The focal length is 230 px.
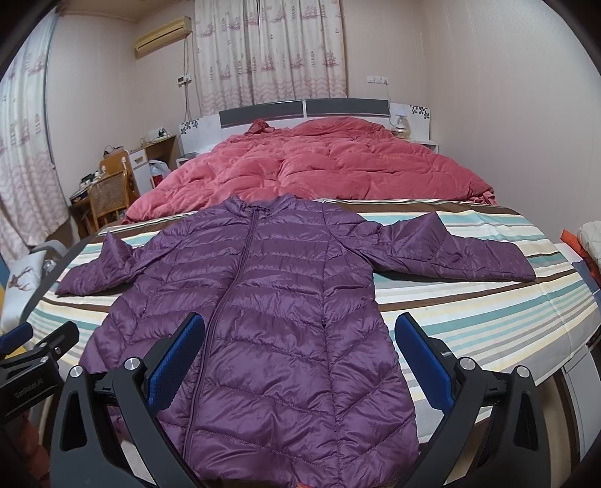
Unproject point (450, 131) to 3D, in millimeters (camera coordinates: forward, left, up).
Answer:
(1666, -1449, 1158)

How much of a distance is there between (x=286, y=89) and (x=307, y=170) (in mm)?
1740

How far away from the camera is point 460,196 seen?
0.707m

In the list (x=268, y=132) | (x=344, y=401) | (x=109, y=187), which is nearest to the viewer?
(x=344, y=401)

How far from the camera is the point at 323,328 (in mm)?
245

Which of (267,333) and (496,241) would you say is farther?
(496,241)

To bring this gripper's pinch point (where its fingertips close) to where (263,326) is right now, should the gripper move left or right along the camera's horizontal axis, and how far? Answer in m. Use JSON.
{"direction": "left", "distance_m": 0.042}

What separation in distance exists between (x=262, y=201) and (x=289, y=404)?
0.492 metres

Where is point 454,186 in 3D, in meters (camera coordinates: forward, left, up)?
(0.731, -0.602, 0.253)

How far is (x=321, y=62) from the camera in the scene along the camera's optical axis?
68.87 inches

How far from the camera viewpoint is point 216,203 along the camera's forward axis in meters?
0.715

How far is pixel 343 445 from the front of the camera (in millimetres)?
141

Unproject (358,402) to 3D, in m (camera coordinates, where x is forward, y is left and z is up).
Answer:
(0.175, -0.053, -0.140)

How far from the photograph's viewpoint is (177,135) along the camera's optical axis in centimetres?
220.0

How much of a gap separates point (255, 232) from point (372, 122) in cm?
222.7

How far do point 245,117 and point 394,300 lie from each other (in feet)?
7.823

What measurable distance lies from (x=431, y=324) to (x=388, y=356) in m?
0.118

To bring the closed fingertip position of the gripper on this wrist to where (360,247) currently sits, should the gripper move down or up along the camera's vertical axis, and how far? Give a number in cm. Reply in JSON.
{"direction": "up", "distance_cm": 4.2}

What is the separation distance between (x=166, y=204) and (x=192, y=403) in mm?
763

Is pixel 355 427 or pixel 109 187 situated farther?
pixel 109 187

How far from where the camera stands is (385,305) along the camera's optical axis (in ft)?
1.010

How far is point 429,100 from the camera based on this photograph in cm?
185.2

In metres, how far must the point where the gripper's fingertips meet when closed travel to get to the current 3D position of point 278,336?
0.119

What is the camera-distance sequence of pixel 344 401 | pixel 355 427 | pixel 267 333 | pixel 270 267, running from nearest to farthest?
pixel 355 427 < pixel 344 401 < pixel 267 333 < pixel 270 267

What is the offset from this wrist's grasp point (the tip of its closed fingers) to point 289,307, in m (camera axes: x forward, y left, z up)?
(0.141, 0.014, -0.031)

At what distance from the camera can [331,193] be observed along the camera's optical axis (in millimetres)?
702

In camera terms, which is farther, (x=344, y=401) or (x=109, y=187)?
(x=109, y=187)
